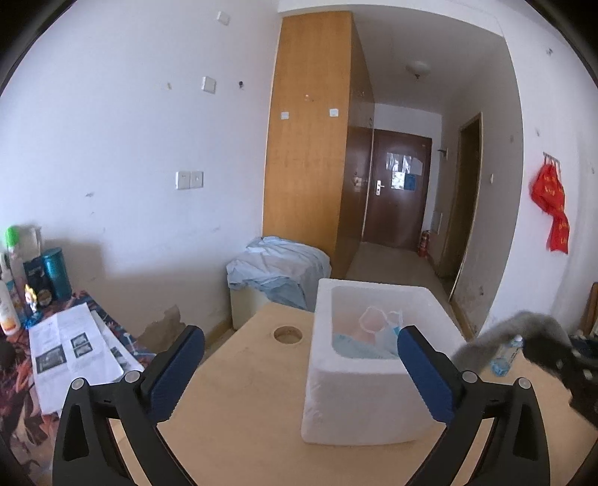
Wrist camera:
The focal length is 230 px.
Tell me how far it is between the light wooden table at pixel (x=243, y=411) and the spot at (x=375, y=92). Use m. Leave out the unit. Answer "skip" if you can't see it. 3.83
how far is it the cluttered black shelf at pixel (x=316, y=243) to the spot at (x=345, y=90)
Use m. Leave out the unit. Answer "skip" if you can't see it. skip
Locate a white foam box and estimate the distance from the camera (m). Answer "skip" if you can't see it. (x=373, y=404), 0.18 meters
